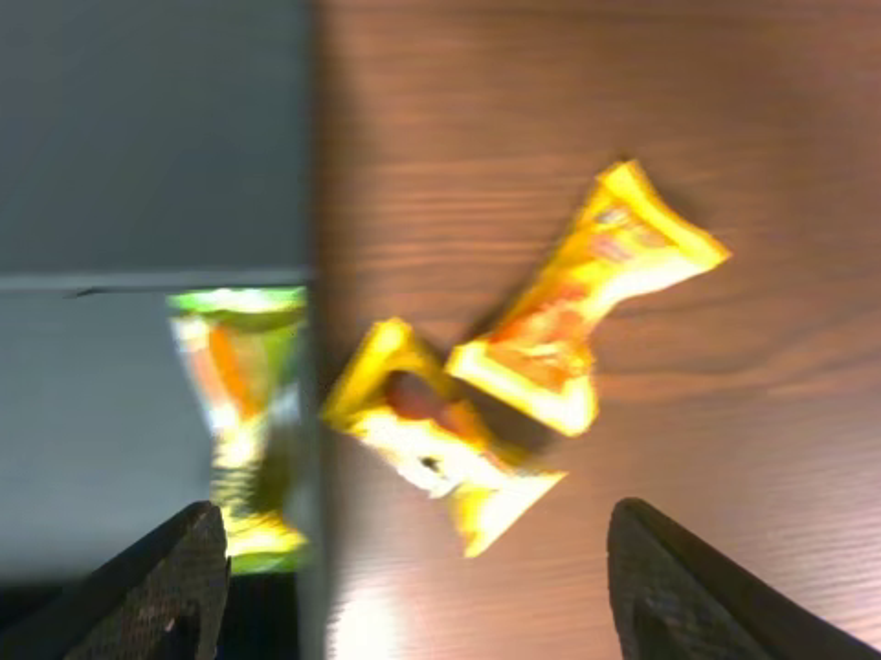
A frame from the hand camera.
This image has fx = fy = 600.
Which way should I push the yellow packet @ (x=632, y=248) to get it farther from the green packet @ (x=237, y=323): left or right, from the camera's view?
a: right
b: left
a
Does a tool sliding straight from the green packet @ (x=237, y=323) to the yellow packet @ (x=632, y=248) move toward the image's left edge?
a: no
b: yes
a
